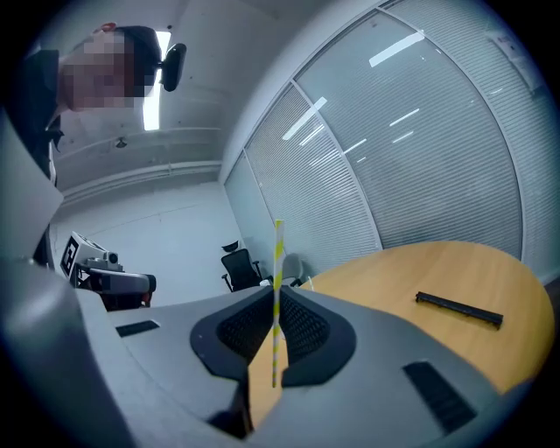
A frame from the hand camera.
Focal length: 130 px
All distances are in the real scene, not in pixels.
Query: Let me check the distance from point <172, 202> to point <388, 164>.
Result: 312.7 cm.
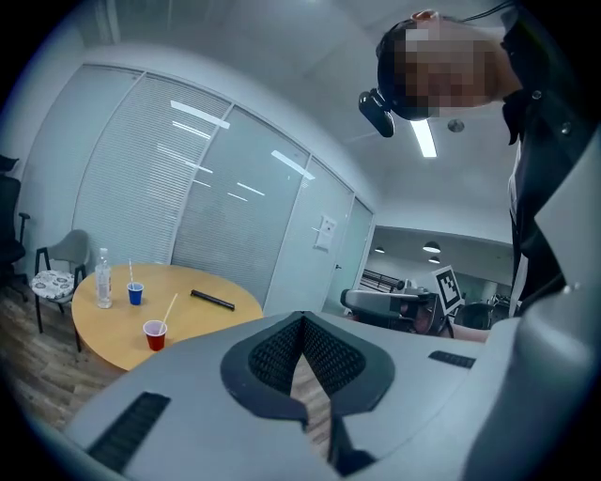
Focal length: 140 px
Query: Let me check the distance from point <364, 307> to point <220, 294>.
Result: 90.9 cm.
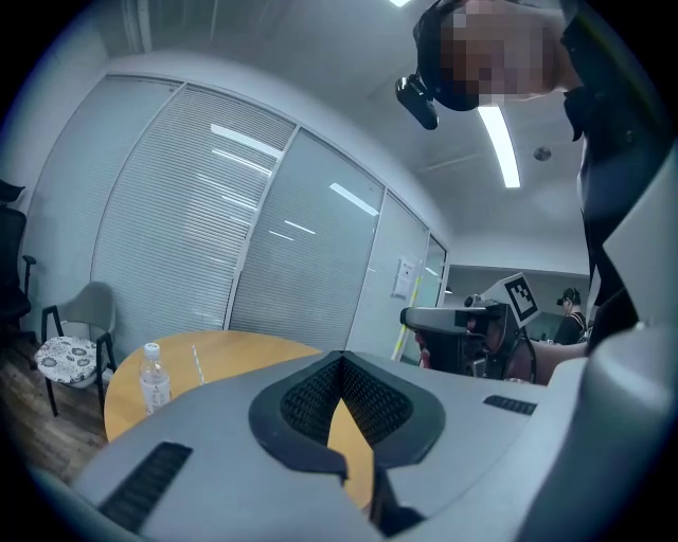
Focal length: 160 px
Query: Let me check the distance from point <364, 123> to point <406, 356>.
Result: 324.0 cm.
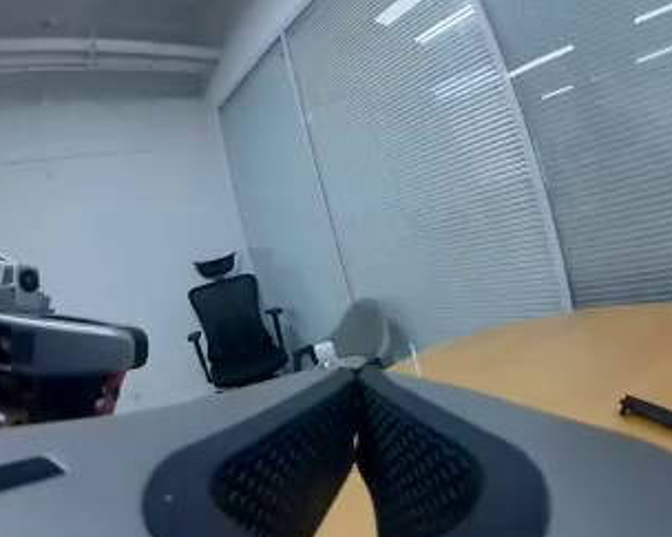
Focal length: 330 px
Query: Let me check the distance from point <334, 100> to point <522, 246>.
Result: 113.0 cm.
